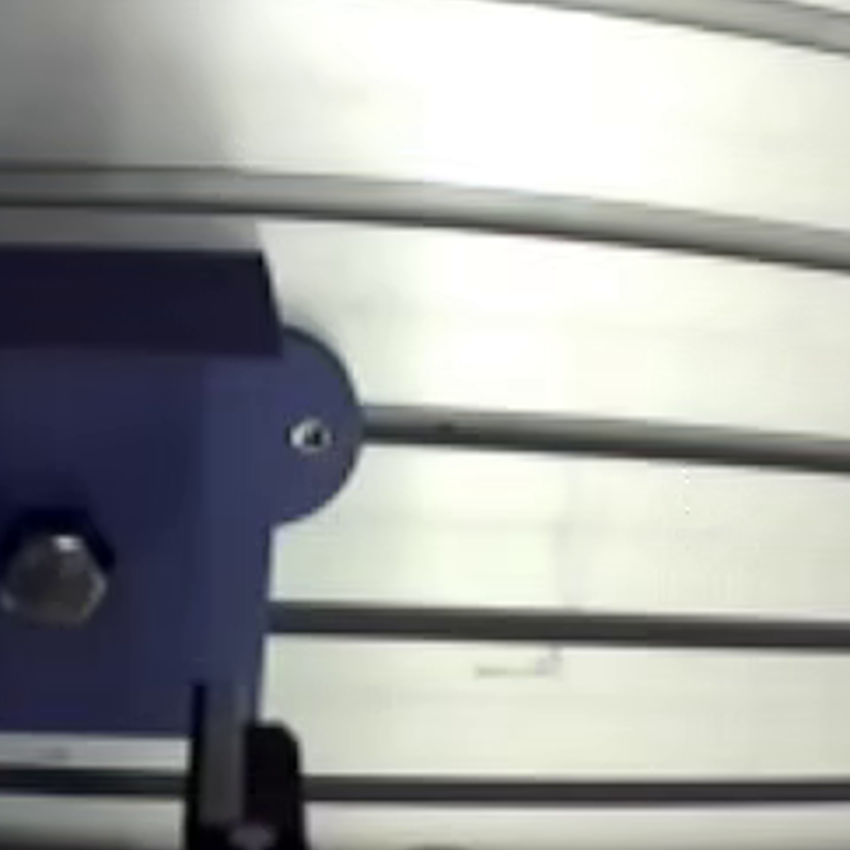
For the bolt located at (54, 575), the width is 0.7 inches.
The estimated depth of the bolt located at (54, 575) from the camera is 8.7 inches.
